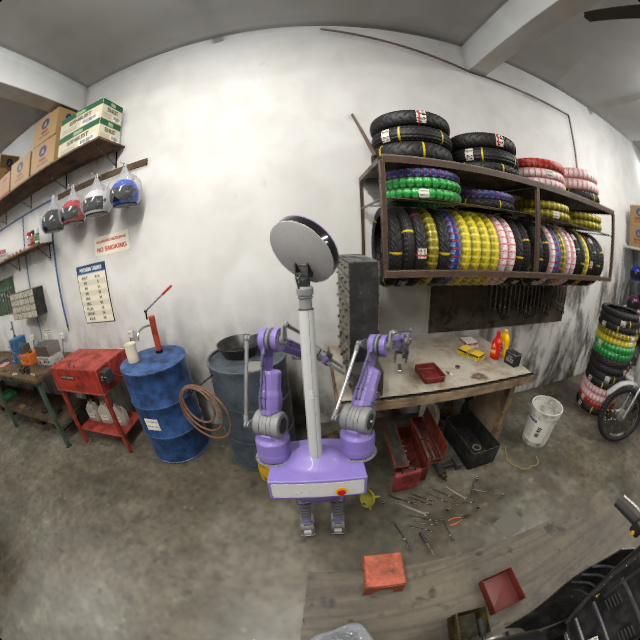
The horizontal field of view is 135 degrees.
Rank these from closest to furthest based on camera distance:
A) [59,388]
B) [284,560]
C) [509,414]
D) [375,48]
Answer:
[284,560] < [375,48] < [59,388] < [509,414]

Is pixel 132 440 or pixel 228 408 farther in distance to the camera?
pixel 132 440

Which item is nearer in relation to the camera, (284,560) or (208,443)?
(284,560)

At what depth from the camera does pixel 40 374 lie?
1.589 meters

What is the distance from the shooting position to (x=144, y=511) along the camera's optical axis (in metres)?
1.341

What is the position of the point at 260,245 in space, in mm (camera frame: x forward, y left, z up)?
(1953, 446, 558)

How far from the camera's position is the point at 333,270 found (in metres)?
0.837

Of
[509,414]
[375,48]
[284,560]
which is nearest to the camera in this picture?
[284,560]

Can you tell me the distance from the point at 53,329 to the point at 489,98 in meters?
5.140

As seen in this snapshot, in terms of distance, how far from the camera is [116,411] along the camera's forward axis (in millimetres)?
1944

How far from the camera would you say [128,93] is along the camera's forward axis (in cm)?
141.4

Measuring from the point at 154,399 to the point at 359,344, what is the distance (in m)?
1.553

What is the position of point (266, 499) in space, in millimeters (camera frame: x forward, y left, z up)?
(1608, 378, -1270)

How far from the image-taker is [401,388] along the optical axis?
1.538 meters

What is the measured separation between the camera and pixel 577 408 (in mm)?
1960

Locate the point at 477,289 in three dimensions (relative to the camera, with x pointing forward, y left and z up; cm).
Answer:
(211.0, -138.8, 26.9)

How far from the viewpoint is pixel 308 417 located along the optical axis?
0.949 m

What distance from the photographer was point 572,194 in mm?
1279

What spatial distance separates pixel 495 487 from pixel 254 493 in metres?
1.786

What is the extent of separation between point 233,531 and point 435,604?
129.9cm

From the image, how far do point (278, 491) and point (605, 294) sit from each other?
4354 mm

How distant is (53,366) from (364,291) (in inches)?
109.07

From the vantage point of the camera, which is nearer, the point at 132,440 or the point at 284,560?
the point at 284,560
